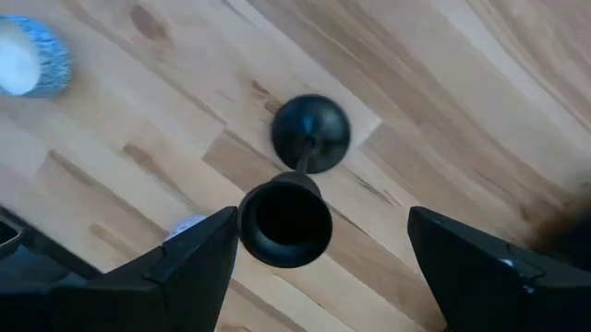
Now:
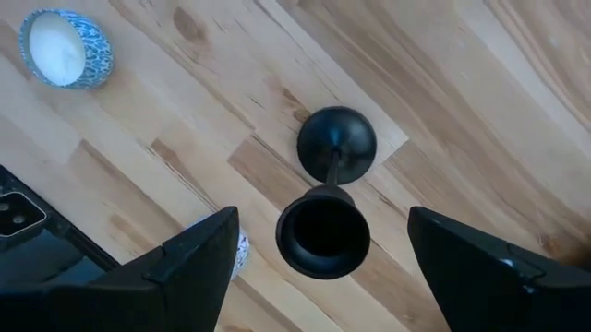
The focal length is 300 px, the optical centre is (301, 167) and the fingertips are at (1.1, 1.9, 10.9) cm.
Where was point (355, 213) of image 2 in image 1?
[314, 198]
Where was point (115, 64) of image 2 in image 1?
[75, 68]
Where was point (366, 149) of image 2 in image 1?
[339, 135]
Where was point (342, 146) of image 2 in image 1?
[315, 133]
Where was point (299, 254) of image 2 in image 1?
[263, 245]
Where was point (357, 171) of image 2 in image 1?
[333, 158]
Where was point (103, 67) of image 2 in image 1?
[62, 72]
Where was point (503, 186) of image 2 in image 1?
[479, 161]
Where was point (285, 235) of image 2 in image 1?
[247, 226]
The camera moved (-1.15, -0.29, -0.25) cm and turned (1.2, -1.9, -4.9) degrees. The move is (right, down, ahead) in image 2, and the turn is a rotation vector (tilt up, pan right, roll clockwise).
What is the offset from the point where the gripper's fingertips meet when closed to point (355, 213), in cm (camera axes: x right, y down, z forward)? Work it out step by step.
Match in image 1: (314, 198)
Lens distortion: small
Without the rotation = (314, 198) rotated by (-1.2, 1.9, 4.9) degrees = (321, 206)
Shift in x = 321 - 355 = -34 px
Pixels from centre = 321 - 301 = 20 px
Depth = (focal length · move right - pixels from centre · move ahead) / shift = (300 · (-1.15) - 20 · (-0.25)) / (-34) = (-345 - (-5)) / (-34) = -340 / (-34) = 10.0 cm
Right of the camera = (x - centre x) · depth / focal length = (355 - 301) · 10.0 / 300 = 1.8 cm
Down from the camera = (y - centre y) · depth / focal length = (213 - 167) · 10.0 / 300 = 1.5 cm
Offset = (right, down, depth) - fingertips = (1.8, 1.5, 10.0) - (1.1, 1.9, 10.9) = (0.7, -0.4, -0.9) cm
Between the fingers? yes
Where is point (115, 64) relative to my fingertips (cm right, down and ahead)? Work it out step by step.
Match in image 1: (75, 68)
Lens distortion: small
Without the rotation = (75, 68) rotated by (-1.2, 1.9, 4.9) degrees = (100, 59)
Shift in x = 100 - 115 = -15 px
Pixels from centre = 100 - 301 = -201 px
Depth = (focal length · move right - pixels from centre · move ahead) / shift = (300 · (-1.15) - (-201) · (-0.25)) / (-15) = (-345 - 50.25) / (-15) = -395.25 / (-15) = 26.4 cm
Right of the camera ≈ -16.6 cm
Down from the camera ≈ -9.2 cm
Offset = (right, down, depth) - fingertips = (-16.6, -9.2, 26.4) - (1.1, 1.9, 10.9) = (-17.7, -11.1, 15.5) cm
Between the fingers? no
